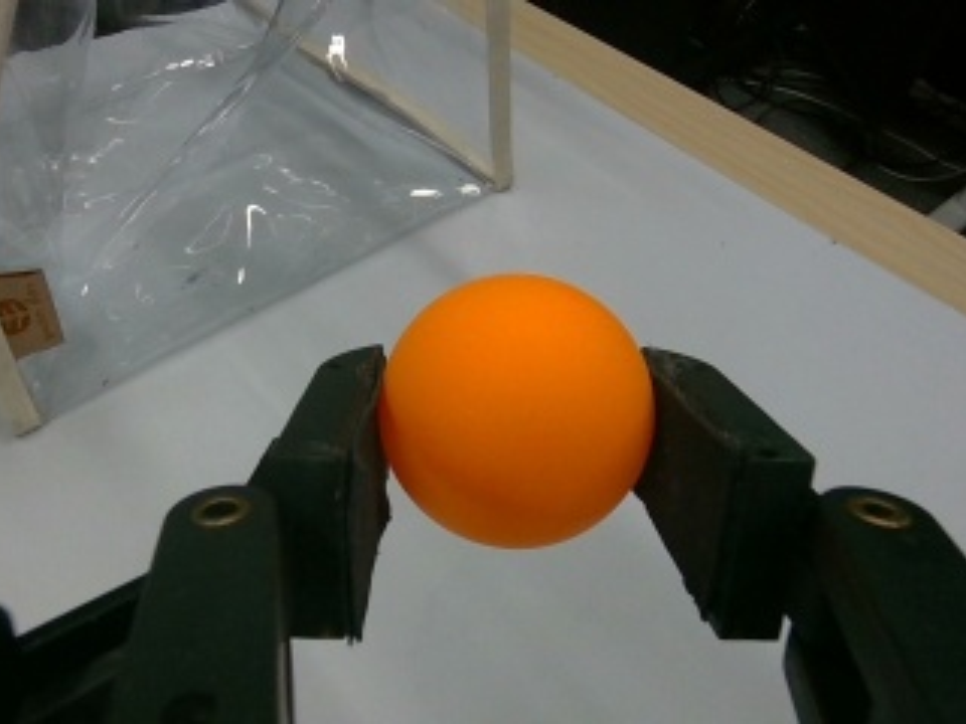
**Would you say the orange ball is wider than 89 millimeters?
a: No
b: Yes**
a

**In the picture, is the bag seen at (128, 179) further left or further right than the orange ball?
a: right
b: left**
b

**Which way, closer to the camera or farther from it, must the orange ball be carried to arrive at the bag seen at (128, 179)?
a: farther
b: closer**
a

